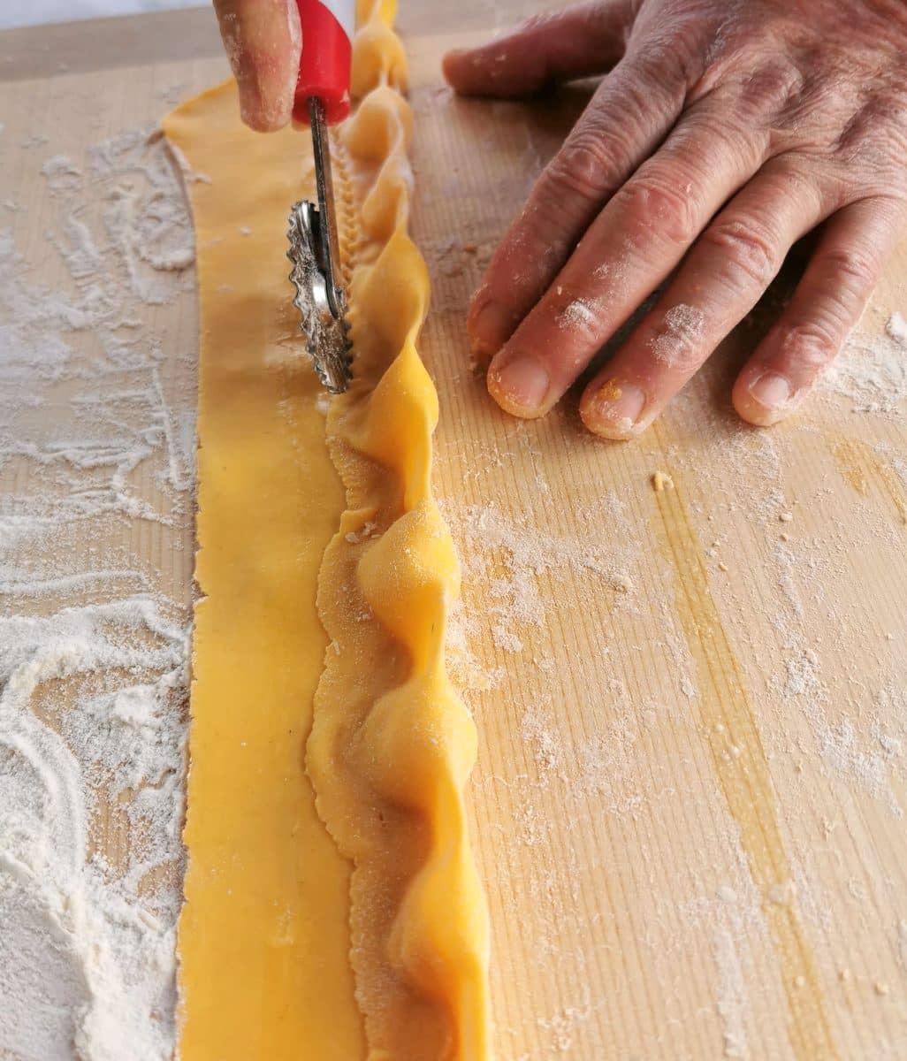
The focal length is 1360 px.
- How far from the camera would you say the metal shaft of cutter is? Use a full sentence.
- The distance between the lens and the metal shaft of cutter is 37.8 cm.
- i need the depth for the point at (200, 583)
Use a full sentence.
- The camera is separated from the point at (200, 583) by 35.9 cm.
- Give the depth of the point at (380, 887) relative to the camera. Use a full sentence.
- The estimated depth of the point at (380, 887) from the camera is 31.3 cm.
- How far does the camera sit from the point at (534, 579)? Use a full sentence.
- The depth at the point at (534, 579) is 36.0 cm.
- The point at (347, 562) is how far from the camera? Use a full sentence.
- The point at (347, 562) appears at a camera distance of 35.8 cm.
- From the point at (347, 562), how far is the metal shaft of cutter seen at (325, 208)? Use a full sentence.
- Measured point to point, the point at (347, 562) and the metal shaft of cutter seen at (325, 208) are 10.0 cm apart.
